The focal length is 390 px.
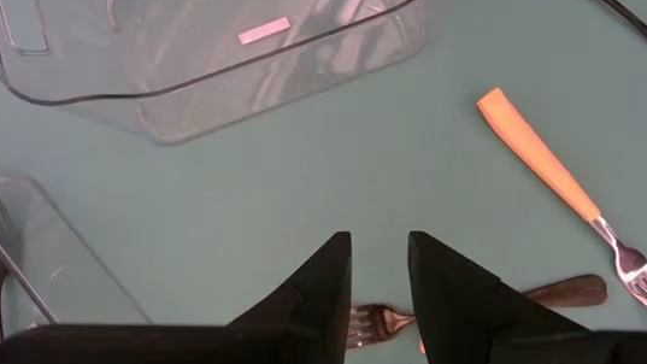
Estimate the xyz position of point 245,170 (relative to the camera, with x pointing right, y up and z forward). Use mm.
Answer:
(-55, 8, 279)

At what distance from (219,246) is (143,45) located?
166mm

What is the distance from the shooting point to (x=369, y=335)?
0.249 metres

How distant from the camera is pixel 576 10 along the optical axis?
28.6cm

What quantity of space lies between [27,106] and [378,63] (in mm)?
264

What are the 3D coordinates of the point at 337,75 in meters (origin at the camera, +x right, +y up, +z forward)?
(0.011, 0.079, 0.288)

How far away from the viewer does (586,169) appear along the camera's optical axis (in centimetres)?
26.3

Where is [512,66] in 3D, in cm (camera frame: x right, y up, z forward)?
(14.1, 8.6, 28.1)

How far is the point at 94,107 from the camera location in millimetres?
295

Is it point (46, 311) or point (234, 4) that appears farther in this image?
point (234, 4)

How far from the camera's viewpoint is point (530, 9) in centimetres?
28.9

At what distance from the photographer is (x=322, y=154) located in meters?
0.278

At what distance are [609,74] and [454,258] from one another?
0.919 ft

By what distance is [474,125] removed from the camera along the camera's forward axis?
0.901 ft

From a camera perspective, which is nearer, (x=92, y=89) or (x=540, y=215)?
(x=540, y=215)

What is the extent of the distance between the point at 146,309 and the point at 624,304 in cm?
31.5

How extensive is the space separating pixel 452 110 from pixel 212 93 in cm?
17.6

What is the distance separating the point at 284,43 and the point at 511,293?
267 millimetres

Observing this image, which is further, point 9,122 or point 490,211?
point 9,122

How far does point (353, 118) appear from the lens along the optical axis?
0.924ft

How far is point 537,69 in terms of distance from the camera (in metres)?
0.279
